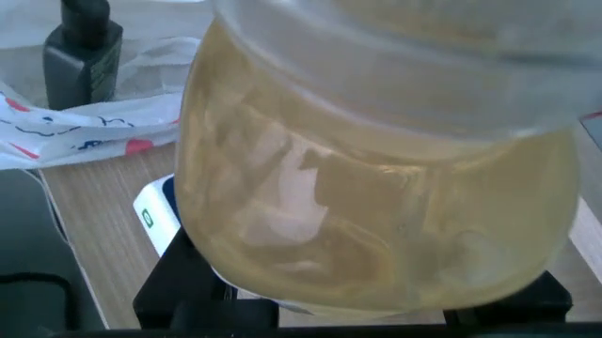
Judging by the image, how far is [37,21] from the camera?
33.0 cm

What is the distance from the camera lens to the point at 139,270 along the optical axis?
0.978 ft

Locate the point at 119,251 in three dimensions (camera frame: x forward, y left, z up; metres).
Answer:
(0.297, 0.173, -0.080)

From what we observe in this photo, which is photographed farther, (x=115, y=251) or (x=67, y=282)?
(x=67, y=282)

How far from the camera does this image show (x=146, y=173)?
34.1 cm

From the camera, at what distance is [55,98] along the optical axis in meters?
0.263

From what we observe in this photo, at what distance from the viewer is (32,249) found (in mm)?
813

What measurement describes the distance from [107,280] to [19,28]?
0.280 m

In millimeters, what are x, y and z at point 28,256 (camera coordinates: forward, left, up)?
(801, 708, -232)

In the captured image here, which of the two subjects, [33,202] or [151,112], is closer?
[151,112]

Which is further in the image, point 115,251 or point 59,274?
point 59,274

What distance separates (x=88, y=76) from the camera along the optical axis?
260 mm

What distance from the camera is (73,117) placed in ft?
0.758

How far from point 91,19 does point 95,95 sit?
0.075m

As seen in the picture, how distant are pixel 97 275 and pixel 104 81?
182 mm

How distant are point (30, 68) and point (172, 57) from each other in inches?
5.75

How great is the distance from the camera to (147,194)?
11.49 inches

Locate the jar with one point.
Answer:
(377, 188)
